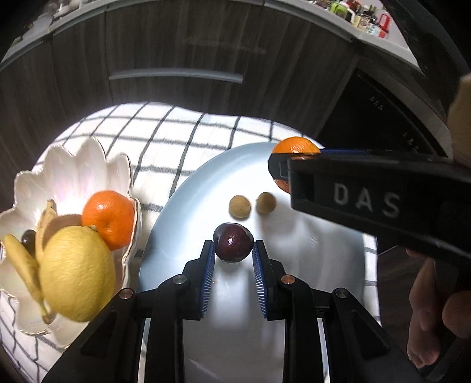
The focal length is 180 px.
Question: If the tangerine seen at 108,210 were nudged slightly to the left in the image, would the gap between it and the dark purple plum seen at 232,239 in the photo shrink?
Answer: no

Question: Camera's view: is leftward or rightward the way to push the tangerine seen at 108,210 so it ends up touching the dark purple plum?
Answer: rightward

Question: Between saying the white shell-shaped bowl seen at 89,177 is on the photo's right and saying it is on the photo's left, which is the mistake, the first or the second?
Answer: the first

